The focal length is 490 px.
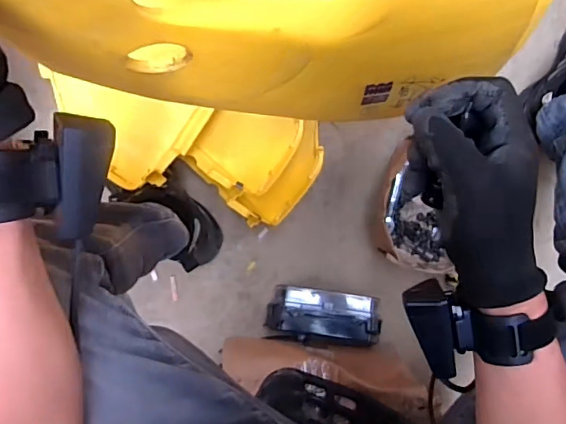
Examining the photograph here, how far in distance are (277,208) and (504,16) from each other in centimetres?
45.5

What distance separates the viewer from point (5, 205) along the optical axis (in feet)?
0.856

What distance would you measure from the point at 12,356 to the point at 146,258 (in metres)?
0.298

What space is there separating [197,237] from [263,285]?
0.157 m

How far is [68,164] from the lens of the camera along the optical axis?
0.973 ft

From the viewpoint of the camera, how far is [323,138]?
0.819 meters

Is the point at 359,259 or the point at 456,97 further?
the point at 359,259

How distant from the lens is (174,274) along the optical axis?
0.836 meters

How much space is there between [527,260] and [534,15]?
0.239 m

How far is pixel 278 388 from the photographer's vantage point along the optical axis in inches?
25.69

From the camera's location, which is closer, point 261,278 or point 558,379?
point 558,379

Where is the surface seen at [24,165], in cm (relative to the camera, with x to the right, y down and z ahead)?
(-13.1, -2.4, 27.5)

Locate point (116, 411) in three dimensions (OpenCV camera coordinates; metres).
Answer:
(-0.112, 0.138, 0.357)

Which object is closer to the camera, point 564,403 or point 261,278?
point 564,403

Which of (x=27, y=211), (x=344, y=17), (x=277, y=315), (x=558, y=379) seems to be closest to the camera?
(x=27, y=211)

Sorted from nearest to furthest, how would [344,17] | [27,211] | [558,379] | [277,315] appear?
1. [27,211]
2. [558,379]
3. [344,17]
4. [277,315]

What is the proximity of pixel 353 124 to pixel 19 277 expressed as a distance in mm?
609

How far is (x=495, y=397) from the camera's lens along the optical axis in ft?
1.068

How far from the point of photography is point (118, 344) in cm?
36.8

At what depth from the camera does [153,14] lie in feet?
1.031

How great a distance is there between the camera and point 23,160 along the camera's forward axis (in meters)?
0.274

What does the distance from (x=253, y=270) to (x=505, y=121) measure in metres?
0.594

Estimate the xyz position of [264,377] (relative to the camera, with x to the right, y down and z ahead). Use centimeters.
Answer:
(-2.2, 22.7, 67.6)
